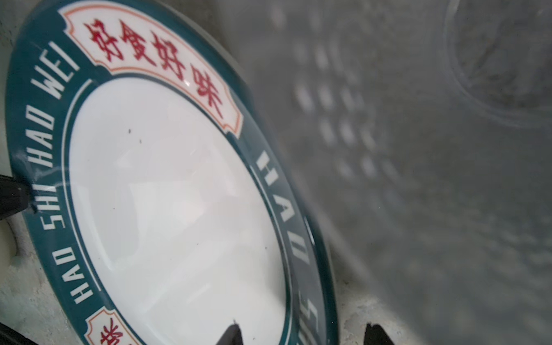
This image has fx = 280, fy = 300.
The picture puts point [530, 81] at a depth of 67 millimetres.
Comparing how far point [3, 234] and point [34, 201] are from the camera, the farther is point [3, 234].
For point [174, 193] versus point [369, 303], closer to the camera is point [369, 303].
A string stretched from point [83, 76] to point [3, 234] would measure 234 millimetres.
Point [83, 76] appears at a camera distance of 133 millimetres.
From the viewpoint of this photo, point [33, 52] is 135 millimetres away.
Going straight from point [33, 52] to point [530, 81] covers 187 millimetres.
